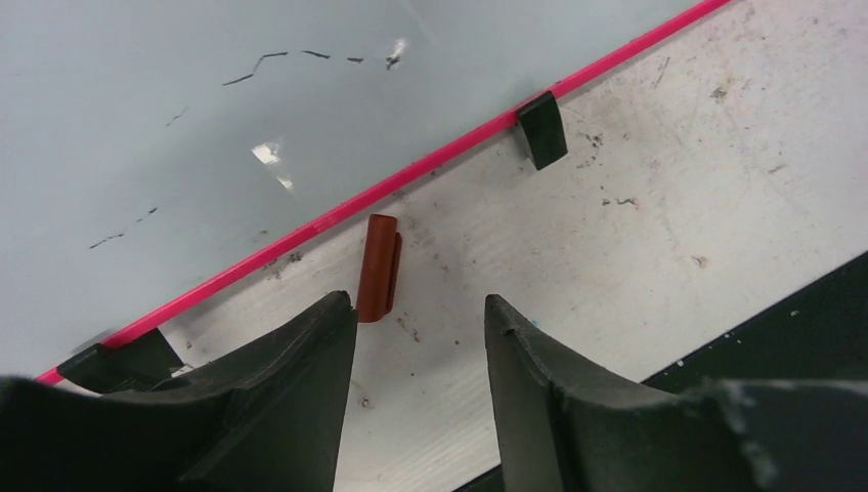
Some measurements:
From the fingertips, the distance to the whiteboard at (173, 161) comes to 3 inches.
